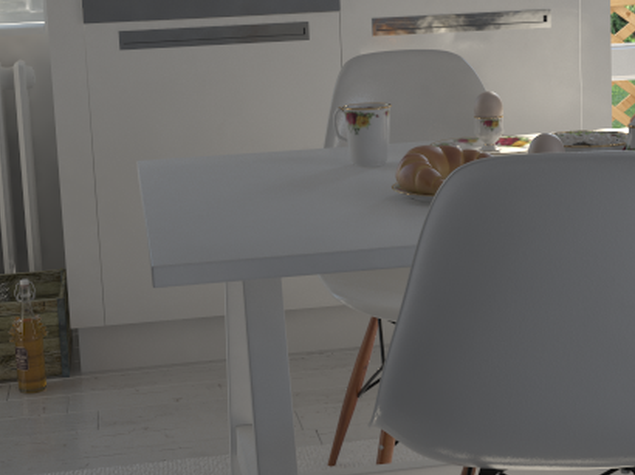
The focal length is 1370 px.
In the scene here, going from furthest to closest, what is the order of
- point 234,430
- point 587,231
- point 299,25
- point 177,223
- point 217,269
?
point 299,25
point 234,430
point 177,223
point 217,269
point 587,231

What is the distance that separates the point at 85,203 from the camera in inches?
130

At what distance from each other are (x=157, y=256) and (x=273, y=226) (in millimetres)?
191

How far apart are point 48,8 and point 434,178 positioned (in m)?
1.63

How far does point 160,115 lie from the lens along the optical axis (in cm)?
328

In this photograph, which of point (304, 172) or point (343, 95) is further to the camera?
point (343, 95)

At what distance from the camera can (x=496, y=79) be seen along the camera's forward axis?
3.38 meters

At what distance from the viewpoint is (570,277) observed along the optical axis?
142 cm

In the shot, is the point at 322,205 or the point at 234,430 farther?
the point at 234,430

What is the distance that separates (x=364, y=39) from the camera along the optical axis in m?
3.31

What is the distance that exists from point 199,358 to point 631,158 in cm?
223

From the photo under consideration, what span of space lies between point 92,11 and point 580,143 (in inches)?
63.0

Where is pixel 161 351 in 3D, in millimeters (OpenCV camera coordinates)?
(-385, 282, 3440)

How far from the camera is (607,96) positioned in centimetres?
343

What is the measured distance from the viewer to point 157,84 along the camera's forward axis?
10.7ft

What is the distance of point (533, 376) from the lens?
1.46m

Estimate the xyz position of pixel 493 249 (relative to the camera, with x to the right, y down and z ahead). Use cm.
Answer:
(18, 1, 142)

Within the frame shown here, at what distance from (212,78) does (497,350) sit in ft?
6.34

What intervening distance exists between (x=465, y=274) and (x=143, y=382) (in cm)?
197

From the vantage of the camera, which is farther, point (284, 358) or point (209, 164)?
point (209, 164)

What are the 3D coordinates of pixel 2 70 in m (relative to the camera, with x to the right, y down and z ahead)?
(-0.82, -0.44, 3.60)

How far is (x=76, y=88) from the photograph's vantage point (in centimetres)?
324

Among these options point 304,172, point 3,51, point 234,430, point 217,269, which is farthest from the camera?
point 3,51
